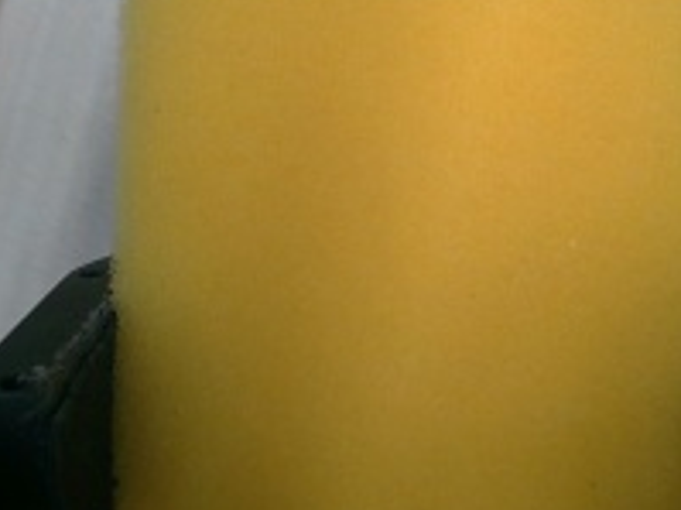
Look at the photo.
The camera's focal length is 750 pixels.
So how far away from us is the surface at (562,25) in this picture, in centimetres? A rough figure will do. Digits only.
8
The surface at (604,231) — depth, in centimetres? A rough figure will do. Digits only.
8
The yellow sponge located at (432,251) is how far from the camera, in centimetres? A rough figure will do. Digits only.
8
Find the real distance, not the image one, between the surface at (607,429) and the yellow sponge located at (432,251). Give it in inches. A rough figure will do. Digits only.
1
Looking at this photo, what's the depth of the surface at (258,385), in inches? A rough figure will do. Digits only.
3
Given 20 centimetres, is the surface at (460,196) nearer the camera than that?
Yes.
